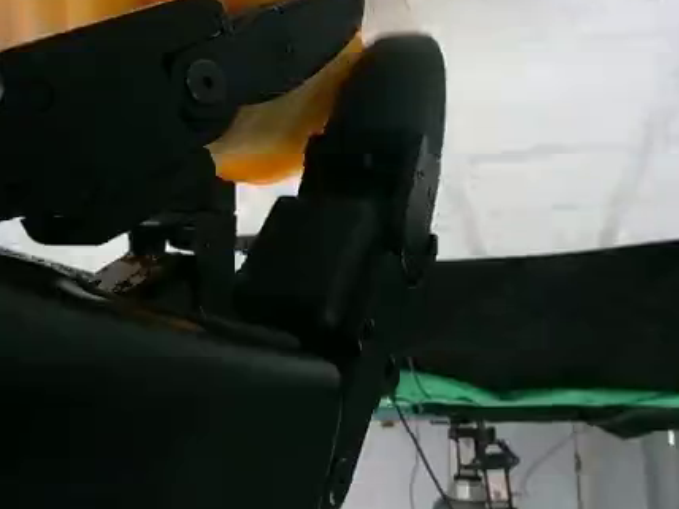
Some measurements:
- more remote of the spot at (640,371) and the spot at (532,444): the spot at (532,444)
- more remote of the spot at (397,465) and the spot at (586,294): the spot at (397,465)
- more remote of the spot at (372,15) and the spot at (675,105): the spot at (675,105)
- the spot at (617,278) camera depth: 763 millimetres
